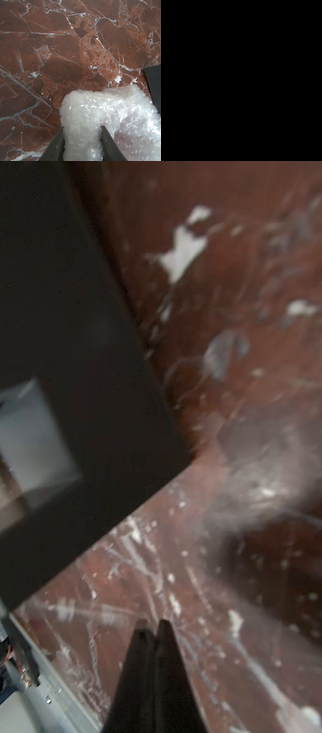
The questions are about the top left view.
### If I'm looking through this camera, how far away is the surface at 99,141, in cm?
7.2 centimetres.

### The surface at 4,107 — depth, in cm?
13.2 centimetres.

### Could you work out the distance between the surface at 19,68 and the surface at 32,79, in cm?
2.5 centimetres.

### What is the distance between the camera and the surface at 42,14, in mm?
178 millimetres.

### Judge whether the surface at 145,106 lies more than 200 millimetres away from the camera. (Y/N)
N.

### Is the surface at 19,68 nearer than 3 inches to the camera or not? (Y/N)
N.

